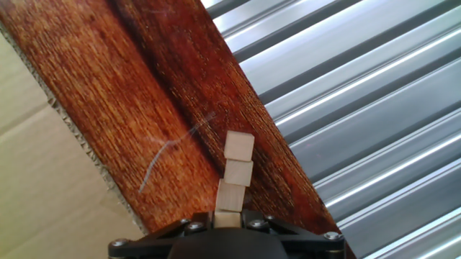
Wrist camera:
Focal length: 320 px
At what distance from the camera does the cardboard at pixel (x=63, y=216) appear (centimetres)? roughly 25.2 centimetres
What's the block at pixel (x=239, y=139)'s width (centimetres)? roughly 2.0 centimetres
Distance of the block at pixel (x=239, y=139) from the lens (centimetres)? roughly 24.3 centimetres
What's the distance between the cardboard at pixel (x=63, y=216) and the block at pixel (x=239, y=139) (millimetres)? roughly 149 millimetres
